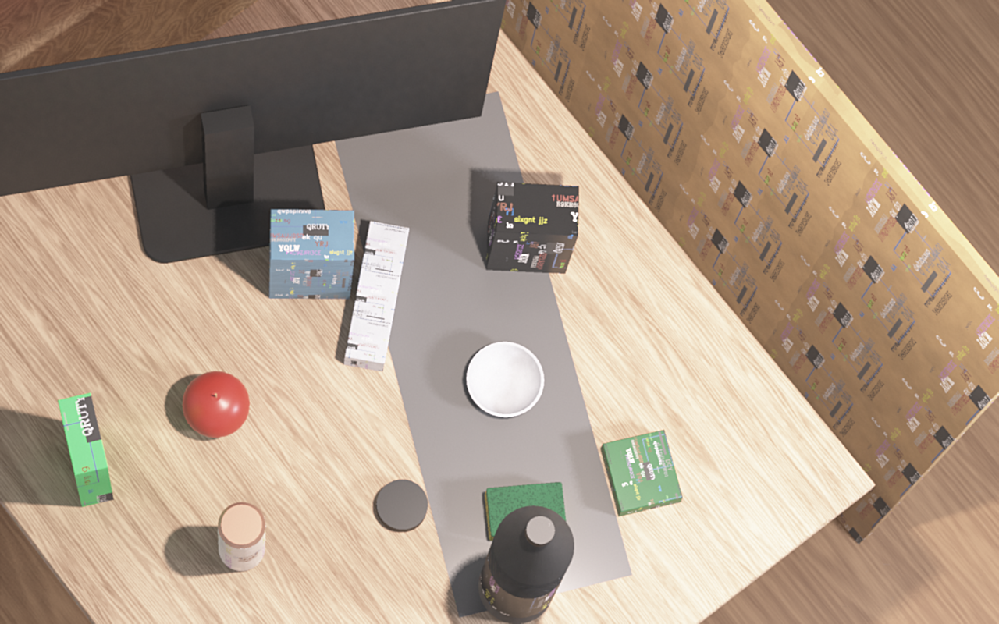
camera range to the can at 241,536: 3.49 m
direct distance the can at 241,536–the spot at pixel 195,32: 0.93 m
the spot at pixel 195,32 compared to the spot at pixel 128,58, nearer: the spot at pixel 128,58
